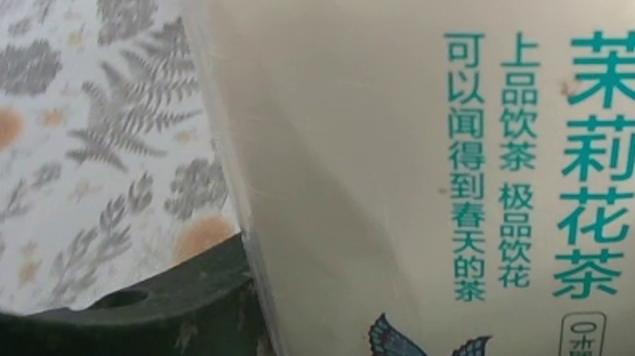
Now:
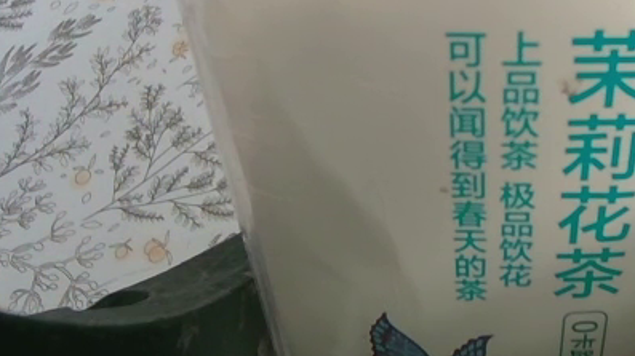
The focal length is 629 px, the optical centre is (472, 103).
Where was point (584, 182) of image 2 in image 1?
moved
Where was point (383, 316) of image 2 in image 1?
moved
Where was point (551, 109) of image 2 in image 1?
moved
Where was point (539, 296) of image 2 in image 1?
moved
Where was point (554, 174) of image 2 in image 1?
moved
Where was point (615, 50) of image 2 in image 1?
moved
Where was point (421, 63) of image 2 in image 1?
moved
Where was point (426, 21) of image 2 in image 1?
moved
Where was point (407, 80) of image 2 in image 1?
moved
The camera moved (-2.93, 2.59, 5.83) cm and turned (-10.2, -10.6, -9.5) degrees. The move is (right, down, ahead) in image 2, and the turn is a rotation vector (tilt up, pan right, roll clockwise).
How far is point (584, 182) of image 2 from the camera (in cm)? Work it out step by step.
In image 1: it moved, so can't triangulate
Estimated depth ≈ 6.2 cm
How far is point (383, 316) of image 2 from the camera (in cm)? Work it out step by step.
In image 1: it moved, so can't triangulate
Estimated depth ≈ 6.9 cm
